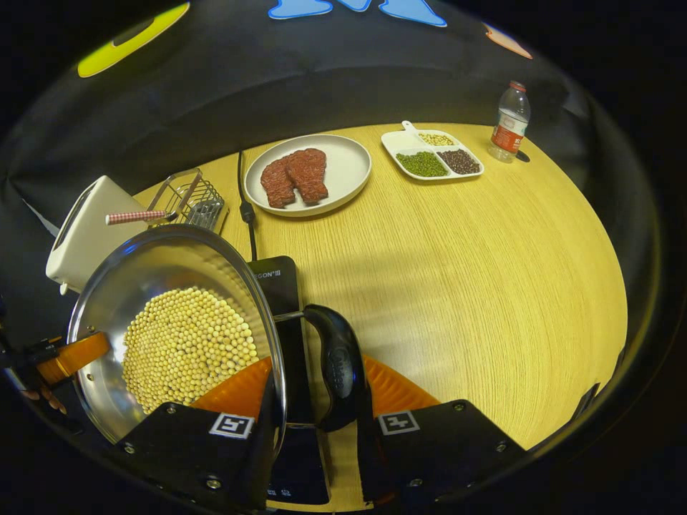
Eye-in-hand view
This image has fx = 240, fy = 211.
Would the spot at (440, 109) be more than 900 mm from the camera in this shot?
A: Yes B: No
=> B: No
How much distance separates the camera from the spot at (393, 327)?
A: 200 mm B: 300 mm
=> A: 200 mm
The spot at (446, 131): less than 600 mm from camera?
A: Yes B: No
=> A: Yes
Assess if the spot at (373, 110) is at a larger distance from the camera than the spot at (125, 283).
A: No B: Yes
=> B: Yes
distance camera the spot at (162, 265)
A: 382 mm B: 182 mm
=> B: 182 mm
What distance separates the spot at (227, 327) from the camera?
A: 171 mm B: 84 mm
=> A: 171 mm
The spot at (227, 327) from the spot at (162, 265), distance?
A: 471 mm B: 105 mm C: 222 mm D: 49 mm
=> B: 105 mm
